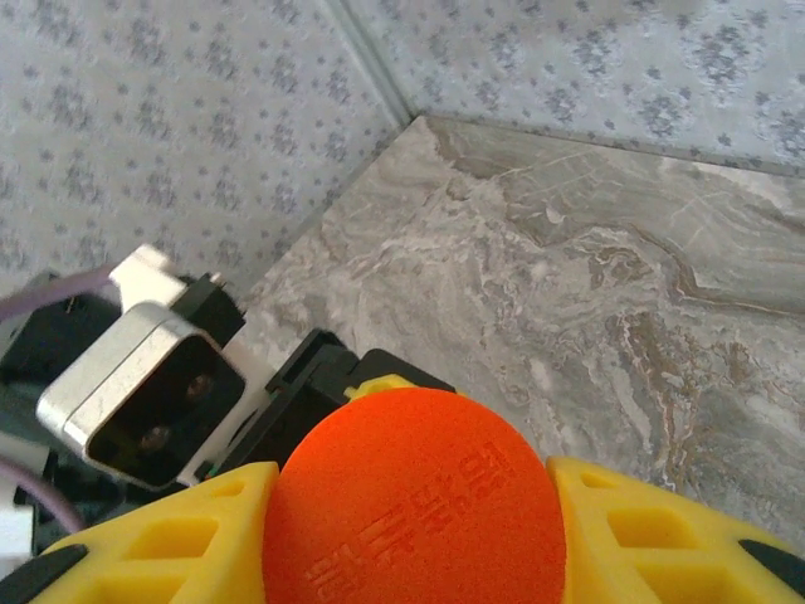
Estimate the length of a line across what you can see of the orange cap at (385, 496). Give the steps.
Real size ~ 4.7 cm
Edges: (271, 496), (556, 496)
Size in pixels = 556 - 271 = 285 px
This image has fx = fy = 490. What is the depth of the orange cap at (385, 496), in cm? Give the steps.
Distance from the camera = focal length * real size / size in pixels = 490 * 4.7 / 285 = 8.1 cm
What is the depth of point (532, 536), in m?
0.077
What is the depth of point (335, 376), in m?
0.181
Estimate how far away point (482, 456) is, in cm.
8.4
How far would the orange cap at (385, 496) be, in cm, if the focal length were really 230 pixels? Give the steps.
Distance from the camera = focal length * real size / size in pixels = 230 * 4.7 / 285 = 3.8 cm
